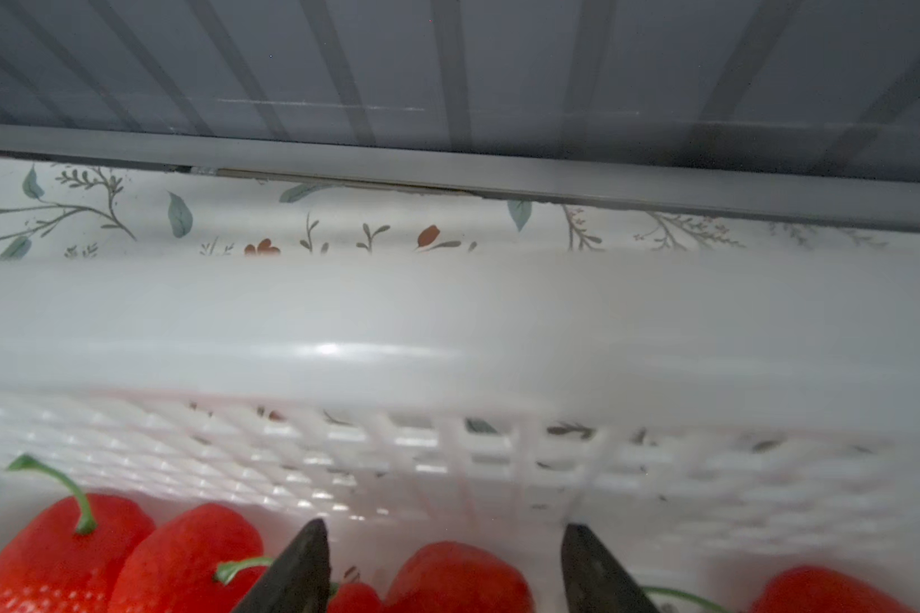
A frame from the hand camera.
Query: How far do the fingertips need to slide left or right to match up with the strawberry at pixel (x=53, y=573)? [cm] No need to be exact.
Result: left 11 cm
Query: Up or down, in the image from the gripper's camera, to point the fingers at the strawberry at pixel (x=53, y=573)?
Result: down
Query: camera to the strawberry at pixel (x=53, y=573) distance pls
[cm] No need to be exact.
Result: 10 cm
